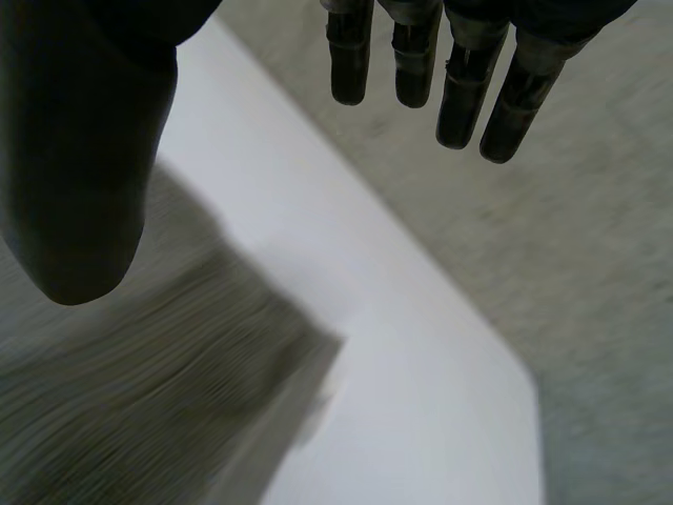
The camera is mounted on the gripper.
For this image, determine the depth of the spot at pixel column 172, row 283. Roughly 272 millimetres from the viewpoint.
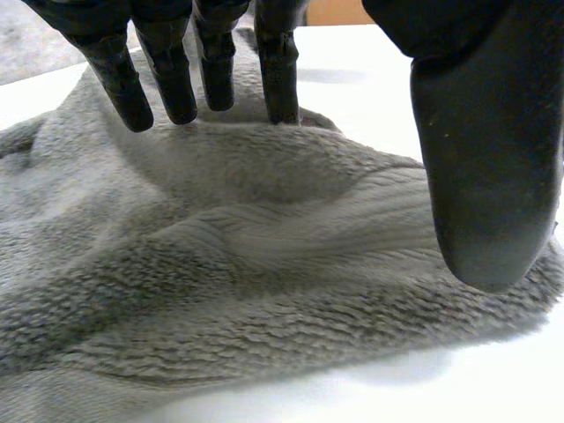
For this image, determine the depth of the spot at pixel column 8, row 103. Roughly 500 millimetres from the viewpoint.
